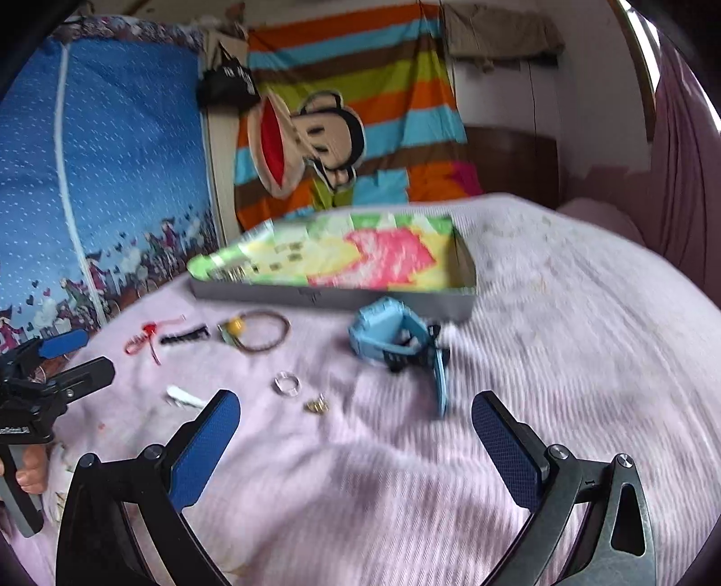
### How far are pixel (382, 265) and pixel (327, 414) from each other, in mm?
234 millimetres

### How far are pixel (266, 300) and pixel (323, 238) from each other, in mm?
211 millimetres

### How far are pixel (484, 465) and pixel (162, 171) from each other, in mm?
1228 millimetres

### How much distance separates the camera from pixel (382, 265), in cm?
Pixel (382, 265) sits about 37.2 centimetres away.

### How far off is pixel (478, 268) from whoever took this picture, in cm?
32.8 centimetres from the camera.

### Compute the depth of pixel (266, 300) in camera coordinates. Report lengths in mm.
The camera is 293 millimetres from pixel (266, 300).

